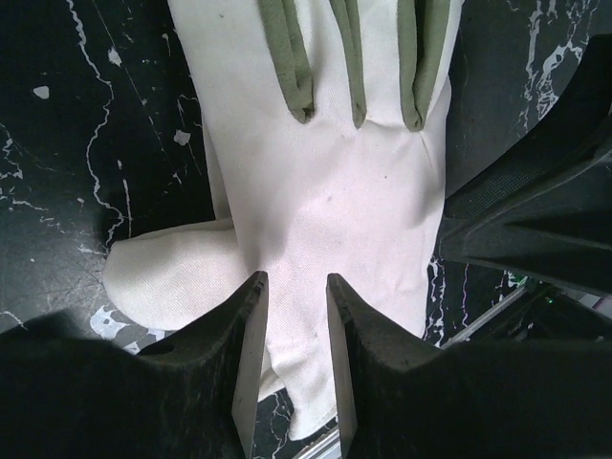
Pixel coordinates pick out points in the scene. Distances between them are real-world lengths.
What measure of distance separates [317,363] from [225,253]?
8.5 cm

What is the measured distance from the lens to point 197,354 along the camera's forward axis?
6.9 centimetres

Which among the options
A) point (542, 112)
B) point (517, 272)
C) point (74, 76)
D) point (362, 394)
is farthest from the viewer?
point (542, 112)

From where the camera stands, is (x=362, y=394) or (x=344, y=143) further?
(x=344, y=143)

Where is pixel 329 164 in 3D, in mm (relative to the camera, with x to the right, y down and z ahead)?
(13, -30, 165)

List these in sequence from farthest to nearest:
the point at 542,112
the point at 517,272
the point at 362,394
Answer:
the point at 542,112
the point at 517,272
the point at 362,394

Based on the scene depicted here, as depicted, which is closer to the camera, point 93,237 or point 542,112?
point 93,237

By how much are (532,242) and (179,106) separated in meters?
0.173

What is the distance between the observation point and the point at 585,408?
0.099 ft

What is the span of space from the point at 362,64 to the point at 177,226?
10.3cm

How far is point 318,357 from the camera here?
198 mm

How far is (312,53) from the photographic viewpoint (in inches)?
5.53

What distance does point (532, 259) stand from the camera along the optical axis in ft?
0.601

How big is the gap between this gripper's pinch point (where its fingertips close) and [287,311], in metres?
0.032

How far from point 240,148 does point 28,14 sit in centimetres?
7.7

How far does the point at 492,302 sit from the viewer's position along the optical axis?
35.0cm

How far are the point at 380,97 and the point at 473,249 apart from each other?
0.301 ft

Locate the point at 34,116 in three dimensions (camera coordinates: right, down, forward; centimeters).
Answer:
(-9.0, -4.0, 12.7)

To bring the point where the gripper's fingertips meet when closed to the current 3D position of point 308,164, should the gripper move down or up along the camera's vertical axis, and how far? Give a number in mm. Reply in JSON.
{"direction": "up", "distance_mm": 47}

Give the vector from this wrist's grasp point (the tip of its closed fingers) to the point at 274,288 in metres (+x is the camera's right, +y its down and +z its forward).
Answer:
(-0.010, 0.006, 0.018)

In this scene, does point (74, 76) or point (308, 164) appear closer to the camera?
point (74, 76)

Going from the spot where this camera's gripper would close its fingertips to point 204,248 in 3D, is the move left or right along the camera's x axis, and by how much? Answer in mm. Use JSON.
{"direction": "left", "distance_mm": 37}

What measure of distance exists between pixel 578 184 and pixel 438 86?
7.5 cm

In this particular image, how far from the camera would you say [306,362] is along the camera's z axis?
193 millimetres

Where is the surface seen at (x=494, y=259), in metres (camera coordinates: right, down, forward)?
(0.100, 0.014, 0.190)

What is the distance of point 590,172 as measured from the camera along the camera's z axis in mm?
156

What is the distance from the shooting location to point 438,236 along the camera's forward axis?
24.3cm
